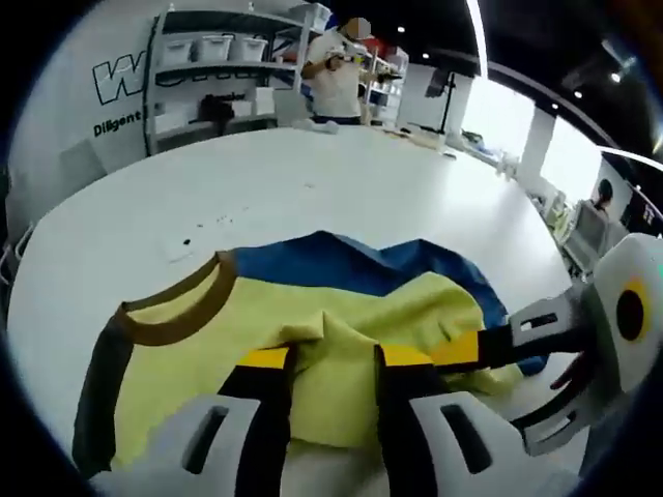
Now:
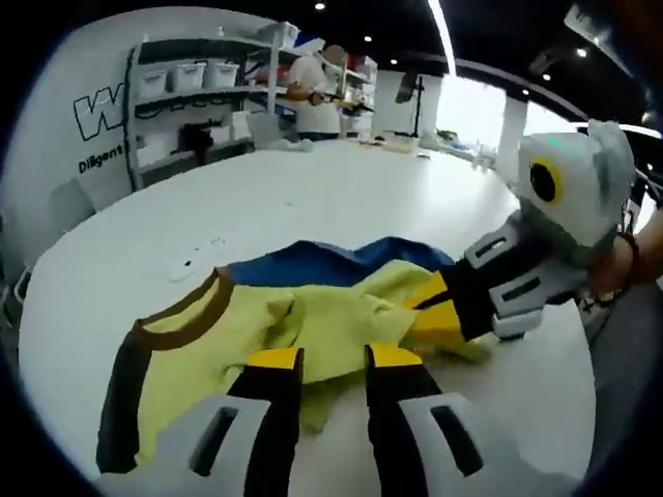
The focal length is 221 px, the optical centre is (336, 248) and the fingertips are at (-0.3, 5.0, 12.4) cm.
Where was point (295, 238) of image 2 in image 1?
[315, 228]
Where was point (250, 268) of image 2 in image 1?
[258, 257]
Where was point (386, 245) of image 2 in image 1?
[416, 249]
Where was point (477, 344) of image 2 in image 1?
[500, 381]
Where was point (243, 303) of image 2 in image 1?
[246, 299]
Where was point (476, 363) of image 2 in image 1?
[496, 398]
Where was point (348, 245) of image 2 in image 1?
[372, 243]
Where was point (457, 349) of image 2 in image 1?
[480, 386]
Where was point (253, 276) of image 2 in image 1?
[260, 267]
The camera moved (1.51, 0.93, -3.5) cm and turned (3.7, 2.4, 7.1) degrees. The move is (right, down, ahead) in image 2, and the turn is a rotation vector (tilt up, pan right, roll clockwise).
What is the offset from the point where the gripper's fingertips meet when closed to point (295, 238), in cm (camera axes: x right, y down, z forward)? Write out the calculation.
In image 1: (315, 228)
Lens distortion: small
With the camera's turn undone = (315, 228) rotated by (-3.7, -2.4, -7.1) degrees = (304, 246)
Parallax in x = 304 − 295 = 9 px, too small to triangulate
Depth by eye ≈ 31.5 cm
Right of the camera = (x − centre x) × depth / focal length = (295 − 336) × 31.5 / 221 = -5.8 cm
Down from the camera = (y − centre y) × depth / focal length = (238 − 248) × 31.5 / 221 = -1.4 cm
Offset = (right, down, depth) − fingertips = (-5.8, -1.4, 31.5) − (-0.3, 5.0, 12.4) = (-5.5, -6.4, 19.1) cm
Between the fingers? no
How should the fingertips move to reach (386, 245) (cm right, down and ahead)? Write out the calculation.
In image 1: (416, 249)
Lens distortion: too large to triangulate
Depth by eye ≈ 28.3 cm
Right of the camera ≈ 6.6 cm
Down from the camera ≈ -0.3 cm
Offset = (right, down, depth) − fingertips = (6.6, -0.3, 28.3) − (-0.3, 5.0, 12.4) = (6.9, -5.3, 15.9) cm
Between the fingers? no
